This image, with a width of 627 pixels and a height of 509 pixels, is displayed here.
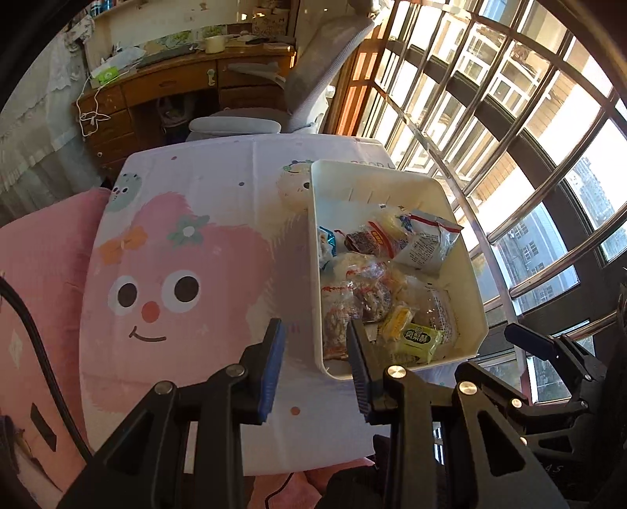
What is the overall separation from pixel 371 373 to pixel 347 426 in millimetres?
265

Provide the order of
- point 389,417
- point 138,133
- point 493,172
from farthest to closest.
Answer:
point 138,133 > point 493,172 > point 389,417

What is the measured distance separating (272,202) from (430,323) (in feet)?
1.062

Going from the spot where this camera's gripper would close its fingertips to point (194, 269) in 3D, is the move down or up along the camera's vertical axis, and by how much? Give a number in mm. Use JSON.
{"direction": "up", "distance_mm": 29}

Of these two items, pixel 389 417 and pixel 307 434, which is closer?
pixel 389 417

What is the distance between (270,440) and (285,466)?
0.045 m

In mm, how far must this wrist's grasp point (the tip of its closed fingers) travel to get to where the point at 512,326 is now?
183

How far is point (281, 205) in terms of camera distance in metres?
0.415

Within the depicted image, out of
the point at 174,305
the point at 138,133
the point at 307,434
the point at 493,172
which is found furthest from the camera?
the point at 138,133

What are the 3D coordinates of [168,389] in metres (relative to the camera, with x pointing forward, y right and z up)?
(0.063, -0.048, -0.041)

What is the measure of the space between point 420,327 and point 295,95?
0.845m

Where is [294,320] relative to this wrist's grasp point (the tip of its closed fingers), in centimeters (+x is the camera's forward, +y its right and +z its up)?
(20.0, -2.4, -4.1)

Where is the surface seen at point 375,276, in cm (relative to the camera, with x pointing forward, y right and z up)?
(31.5, 8.5, -1.5)

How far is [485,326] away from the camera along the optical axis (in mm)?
270

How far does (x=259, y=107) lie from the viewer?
967mm

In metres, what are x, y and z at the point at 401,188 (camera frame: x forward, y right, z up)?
(0.410, 0.165, 0.143)

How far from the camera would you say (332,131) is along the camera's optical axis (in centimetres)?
92.3

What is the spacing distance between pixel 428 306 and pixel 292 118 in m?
0.576

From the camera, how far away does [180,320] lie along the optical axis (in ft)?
0.996

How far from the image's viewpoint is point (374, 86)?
68.0cm

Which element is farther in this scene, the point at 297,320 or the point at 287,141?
the point at 287,141

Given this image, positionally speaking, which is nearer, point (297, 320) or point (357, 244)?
point (297, 320)

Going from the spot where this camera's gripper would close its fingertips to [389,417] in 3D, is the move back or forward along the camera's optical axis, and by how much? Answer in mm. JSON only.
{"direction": "back", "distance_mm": 64}

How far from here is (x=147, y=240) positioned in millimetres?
348

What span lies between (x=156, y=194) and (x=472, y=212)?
2.099 feet

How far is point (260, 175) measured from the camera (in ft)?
1.448

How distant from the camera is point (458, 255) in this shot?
13.22 inches
